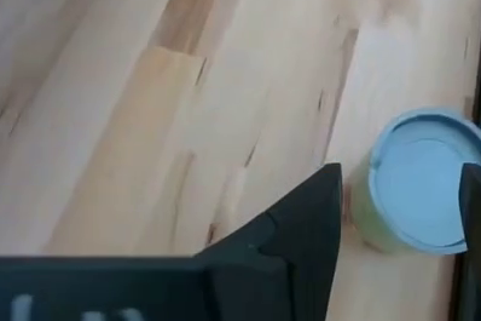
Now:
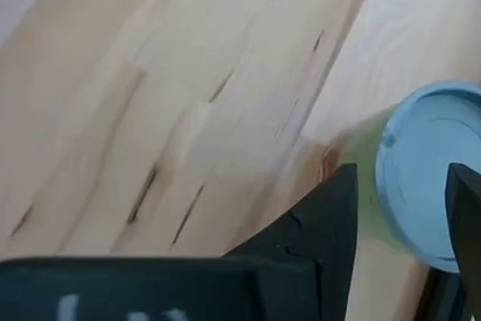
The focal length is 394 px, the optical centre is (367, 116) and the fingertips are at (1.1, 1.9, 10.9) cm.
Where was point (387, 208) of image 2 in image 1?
[385, 219]
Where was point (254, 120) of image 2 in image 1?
[282, 173]
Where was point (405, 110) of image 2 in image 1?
[385, 138]
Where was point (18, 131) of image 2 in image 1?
[110, 215]
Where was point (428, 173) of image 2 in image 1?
[416, 184]
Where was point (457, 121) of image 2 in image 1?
[433, 140]
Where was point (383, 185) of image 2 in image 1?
[380, 200]
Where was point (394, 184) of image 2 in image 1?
[389, 198]
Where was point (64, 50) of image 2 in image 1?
[133, 150]
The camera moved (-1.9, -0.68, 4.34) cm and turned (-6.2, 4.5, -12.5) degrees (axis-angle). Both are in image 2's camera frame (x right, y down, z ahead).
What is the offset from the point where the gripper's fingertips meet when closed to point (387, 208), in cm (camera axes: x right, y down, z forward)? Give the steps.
Match in image 1: (385, 219)
Lens distortion: small
Corrected for the turn = (385, 219) rotated by (6.2, -4.5, 12.5) degrees = (337, 173)
Disparity in x = 337 - 387 = -50 px
Pixels from centre = 337 - 367 = -30 px
Depth = (focal length × move right - pixels from centre × move ahead) / disparity = (394 × (-1.9) - (-30) × 4.34) / (-50) = (-748.6 - (-130.2)) / (-50) = -618.4 / (-50) = 12.4 cm
Right of the camera = (x - centre x) × depth / focal length = (387 - 367) × 12.4 / 394 = 0.6 cm
Down from the camera = (y - centre y) × depth / focal length = (208 - 116) × 12.4 / 394 = 2.9 cm
Offset = (right, down, depth) - fingertips = (0.6, 2.9, 12.4) - (1.1, 1.9, 10.9) = (-0.5, 1.0, 1.5) cm
Is that point where the fingertips would close? maybe
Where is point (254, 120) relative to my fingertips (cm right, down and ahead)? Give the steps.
Match in image 1: (282, 173)
Lens distortion: small, but the parallax is too slight for a reliable depth
Estimated depth ≈ 19.8 cm
Right of the camera = (x - centre x) × depth / focal length = (254 - 367) × 19.8 / 394 = -5.7 cm
Down from the camera = (y - centre y) × depth / focal length = (120 - 116) × 19.8 / 394 = 0.2 cm
Offset = (right, down, depth) - fingertips = (-5.7, 0.2, 19.8) - (1.1, 1.9, 10.9) = (-6.8, -1.7, 8.9) cm
Is that point where the fingertips would close? no
